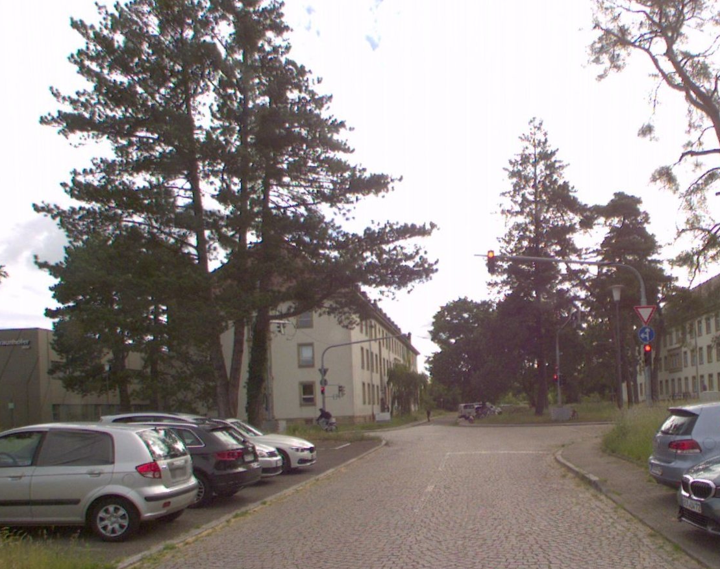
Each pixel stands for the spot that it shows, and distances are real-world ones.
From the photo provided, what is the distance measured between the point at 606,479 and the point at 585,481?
533 mm

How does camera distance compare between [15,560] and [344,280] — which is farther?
[344,280]

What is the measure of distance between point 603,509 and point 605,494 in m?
1.51

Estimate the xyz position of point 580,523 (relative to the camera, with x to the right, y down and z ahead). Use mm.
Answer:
(2749, 2904, 7193)

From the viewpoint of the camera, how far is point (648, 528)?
6.81 metres

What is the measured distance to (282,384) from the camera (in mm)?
58556

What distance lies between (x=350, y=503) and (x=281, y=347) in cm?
4963

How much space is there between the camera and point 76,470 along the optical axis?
27.8 feet

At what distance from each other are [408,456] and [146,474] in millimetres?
12410

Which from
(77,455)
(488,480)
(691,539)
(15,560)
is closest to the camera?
(691,539)

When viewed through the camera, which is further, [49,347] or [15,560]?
[49,347]

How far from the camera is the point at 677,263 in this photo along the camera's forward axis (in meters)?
24.8

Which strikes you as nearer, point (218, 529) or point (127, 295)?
point (218, 529)

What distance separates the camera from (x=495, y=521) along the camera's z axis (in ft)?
24.6

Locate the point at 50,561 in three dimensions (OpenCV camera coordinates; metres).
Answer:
(-3.03, 2.74, 6.58)

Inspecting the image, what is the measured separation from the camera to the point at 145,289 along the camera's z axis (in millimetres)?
25357

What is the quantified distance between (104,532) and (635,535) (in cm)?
656

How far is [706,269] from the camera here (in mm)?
27203

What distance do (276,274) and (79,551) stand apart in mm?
19453

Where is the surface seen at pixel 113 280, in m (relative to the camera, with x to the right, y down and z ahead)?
(-8.61, 0.03, 25.26)

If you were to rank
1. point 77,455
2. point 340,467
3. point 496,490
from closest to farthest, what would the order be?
point 77,455 → point 496,490 → point 340,467

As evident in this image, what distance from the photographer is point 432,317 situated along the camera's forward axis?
227 feet

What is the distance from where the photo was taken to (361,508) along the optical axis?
31.0 ft
